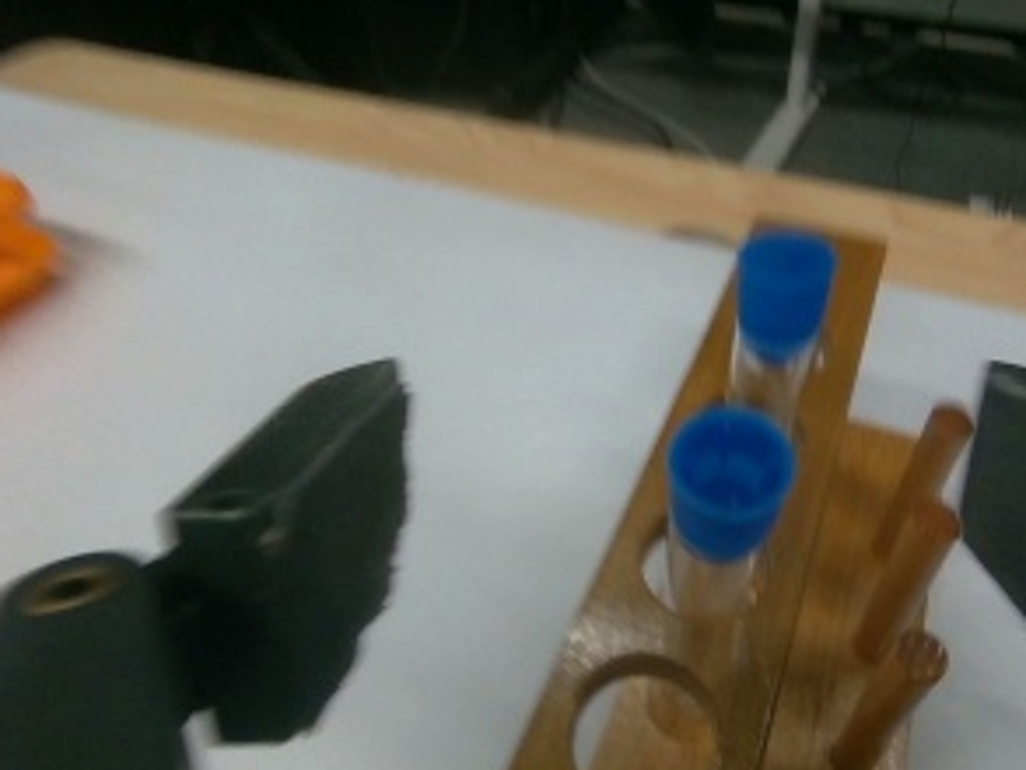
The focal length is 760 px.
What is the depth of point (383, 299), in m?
0.319
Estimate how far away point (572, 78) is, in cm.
184.3
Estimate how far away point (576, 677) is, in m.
0.119
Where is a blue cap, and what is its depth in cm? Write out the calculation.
Pixel: (730, 460)
Edges: (731, 407), (731, 558)
Size in the image = 558 - 407 = 151 px
True size ≈ 2.0 cm
Distance from the camera = focal length × true size / size in the image = 760 × 2.0 / 151 = 10.1 cm
